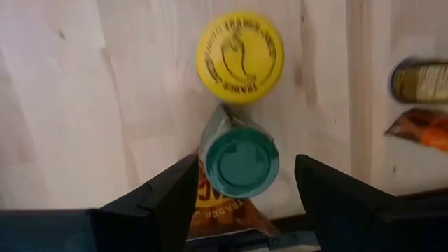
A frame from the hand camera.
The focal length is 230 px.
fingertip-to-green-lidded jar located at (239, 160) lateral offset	Left: 0.1 inches.
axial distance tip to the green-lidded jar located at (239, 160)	0.7 inches.
